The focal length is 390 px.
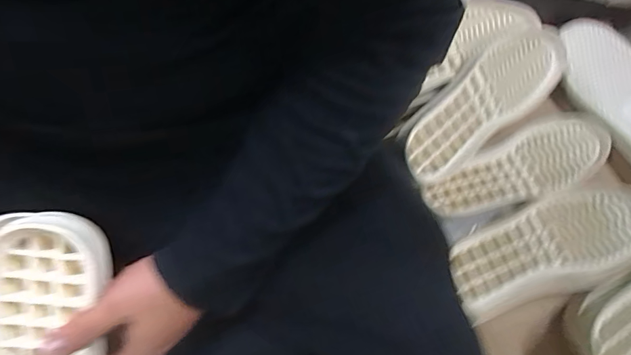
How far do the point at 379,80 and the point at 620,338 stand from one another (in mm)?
365

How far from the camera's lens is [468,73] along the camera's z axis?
45.5 centimetres

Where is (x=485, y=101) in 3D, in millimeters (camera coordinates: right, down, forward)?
(210, -92, 476)

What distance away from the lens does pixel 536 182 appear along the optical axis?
480 millimetres

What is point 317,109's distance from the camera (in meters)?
0.271

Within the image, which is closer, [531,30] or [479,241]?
[479,241]

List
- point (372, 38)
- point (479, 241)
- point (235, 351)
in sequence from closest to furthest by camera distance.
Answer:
1. point (372, 38)
2. point (235, 351)
3. point (479, 241)

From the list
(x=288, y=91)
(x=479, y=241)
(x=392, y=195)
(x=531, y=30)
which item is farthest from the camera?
(x=531, y=30)

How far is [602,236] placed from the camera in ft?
1.455

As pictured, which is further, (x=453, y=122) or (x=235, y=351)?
(x=453, y=122)

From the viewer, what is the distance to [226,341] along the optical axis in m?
0.312

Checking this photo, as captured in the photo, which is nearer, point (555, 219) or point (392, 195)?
point (392, 195)

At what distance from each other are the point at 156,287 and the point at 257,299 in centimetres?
8.1

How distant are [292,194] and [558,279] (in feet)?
1.111

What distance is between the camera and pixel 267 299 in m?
0.309

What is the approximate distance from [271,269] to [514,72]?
0.398 m

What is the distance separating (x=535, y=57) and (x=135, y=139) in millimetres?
482

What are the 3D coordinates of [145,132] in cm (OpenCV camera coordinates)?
(-12.7, -3.3, 29.3)

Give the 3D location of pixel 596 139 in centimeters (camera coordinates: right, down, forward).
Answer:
(36.8, -4.9, 50.1)

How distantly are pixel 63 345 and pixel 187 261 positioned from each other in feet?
0.316

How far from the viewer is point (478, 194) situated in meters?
0.460

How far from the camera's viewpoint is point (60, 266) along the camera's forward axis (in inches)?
11.26

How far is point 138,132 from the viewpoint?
292 millimetres
